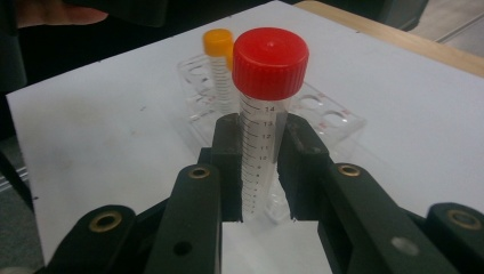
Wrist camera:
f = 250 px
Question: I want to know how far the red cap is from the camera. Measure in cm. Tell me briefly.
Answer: Depth: 6.4 cm.

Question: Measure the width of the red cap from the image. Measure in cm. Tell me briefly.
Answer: Best guess: 1.9 cm.

